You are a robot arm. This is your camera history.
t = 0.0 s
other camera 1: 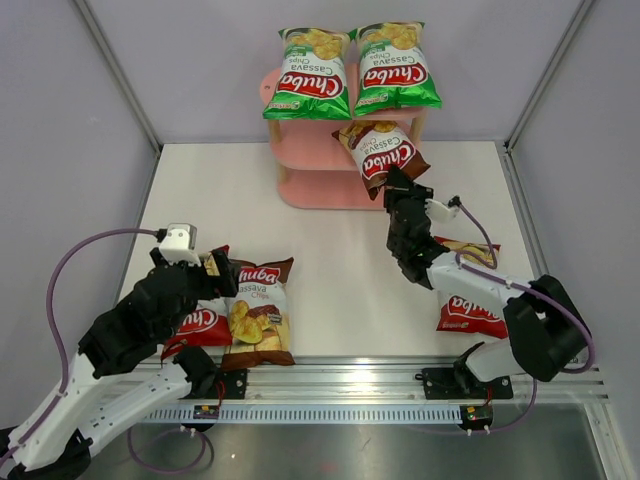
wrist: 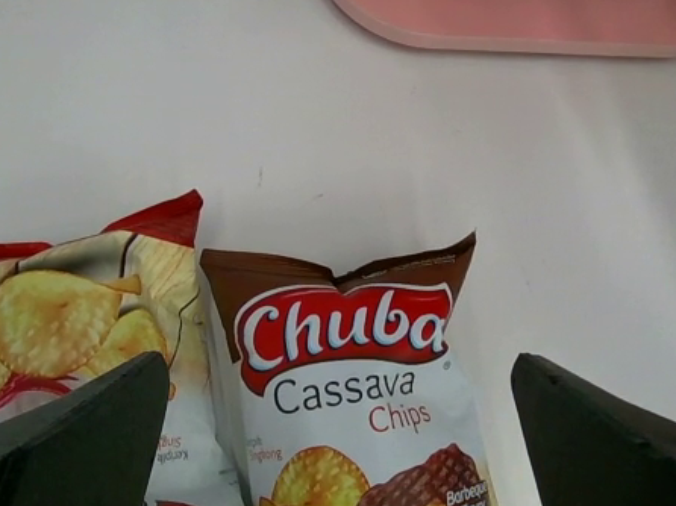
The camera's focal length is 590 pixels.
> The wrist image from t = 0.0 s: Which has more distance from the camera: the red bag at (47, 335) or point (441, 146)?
Point (441, 146).
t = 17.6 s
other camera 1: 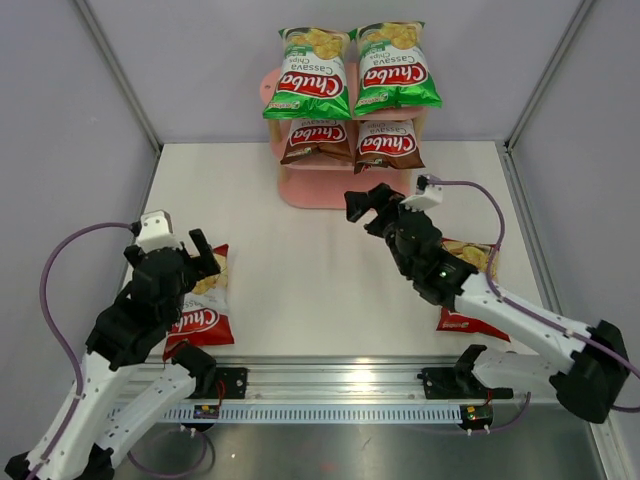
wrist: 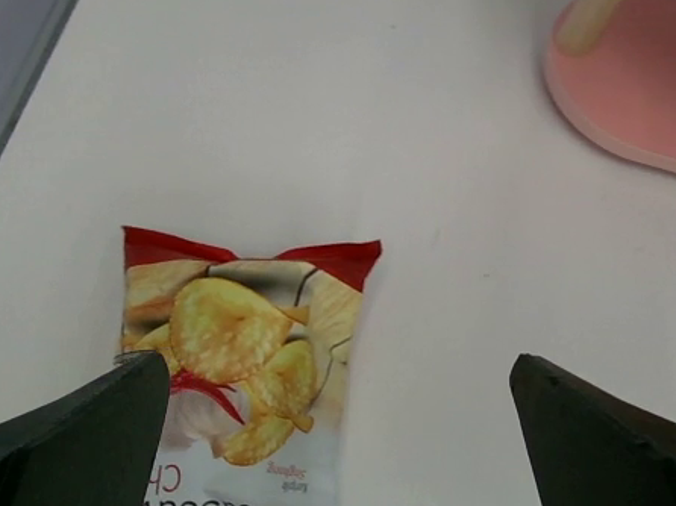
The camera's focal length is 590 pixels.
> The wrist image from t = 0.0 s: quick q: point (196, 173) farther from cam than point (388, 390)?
Yes.
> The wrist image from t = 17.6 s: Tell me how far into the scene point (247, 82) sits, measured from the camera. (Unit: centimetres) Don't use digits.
Fifty centimetres.
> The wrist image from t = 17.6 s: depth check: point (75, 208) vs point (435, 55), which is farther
Point (435, 55).
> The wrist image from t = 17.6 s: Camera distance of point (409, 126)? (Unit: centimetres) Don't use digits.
Forty-nine centimetres.
